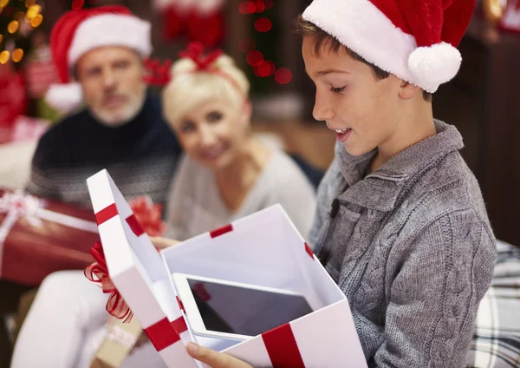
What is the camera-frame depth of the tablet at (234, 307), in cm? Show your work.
Edge pixels: (174, 287), (312, 310)
Actual size across the view: about 24.2 cm
Size in the image = sqrt((312 - 174)^2 + (310 - 287)^2) = 140 px
Focal length: about 540 px
Distance from the camera = focal length * actual size / size in the image = 540 * 24.2 / 140 = 93.3 cm
